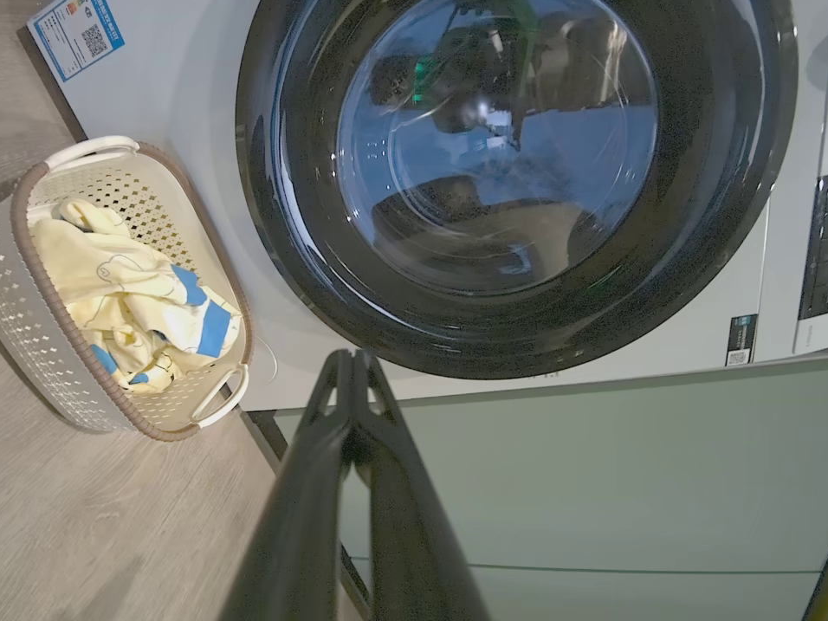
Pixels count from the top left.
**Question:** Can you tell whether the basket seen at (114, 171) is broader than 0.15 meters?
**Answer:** yes

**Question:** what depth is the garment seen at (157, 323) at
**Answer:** about 0.432 meters

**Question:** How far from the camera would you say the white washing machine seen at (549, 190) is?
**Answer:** about 0.429 meters

